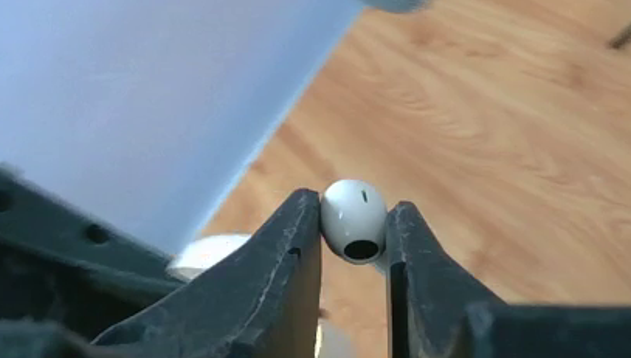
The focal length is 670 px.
closer: the spot at [189, 45] or the spot at [278, 310]: the spot at [278, 310]
the spot at [543, 160] depth: 54.9 cm
the spot at [391, 90]/the spot at [306, 75] farther from lens: the spot at [306, 75]
the spot at [67, 253] camera depth: 23.3 cm
measured depth of the spot at [424, 194]: 61.9 cm
